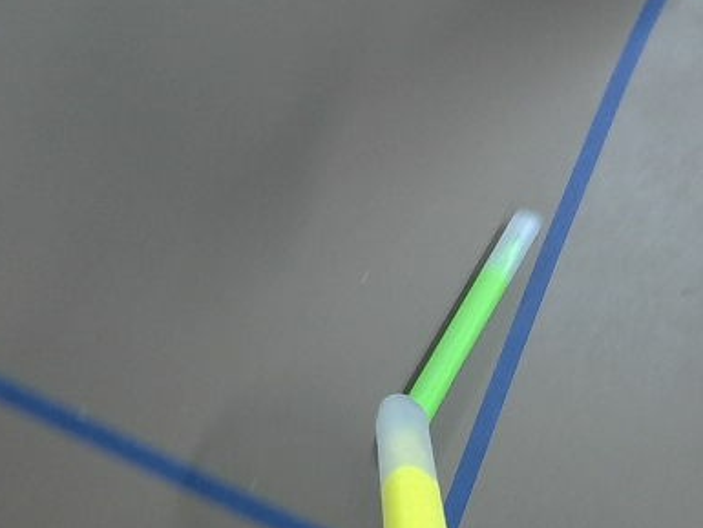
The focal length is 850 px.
Length of the straight line joining pixel (629,216) and pixel (537,132)?
A: 1.5 cm B: 3.2 cm C: 13.8 cm D: 6.6 cm
Answer: D: 6.6 cm
Estimate how far from the lens pixel (214,212) is.
A: 11.6 cm B: 22.0 cm C: 79.6 cm D: 41.9 cm
Answer: D: 41.9 cm
Depth check: which is nearer the camera, pixel (537,132) or pixel (125,411)?
A: pixel (125,411) B: pixel (537,132)
Answer: A: pixel (125,411)
Depth to pixel (629,216), please.
A: 21.8 cm B: 44.6 cm C: 10.6 cm
Answer: B: 44.6 cm
Pixel (227,401) — depth?
A: 39.3 cm B: 24.2 cm C: 14.9 cm D: 63.8 cm
Answer: A: 39.3 cm
I'm wondering how far pixel (346,83) is from pixel (214,212).
A: 39.6 cm B: 4.9 cm C: 9.9 cm D: 19.7 cm
Answer: C: 9.9 cm
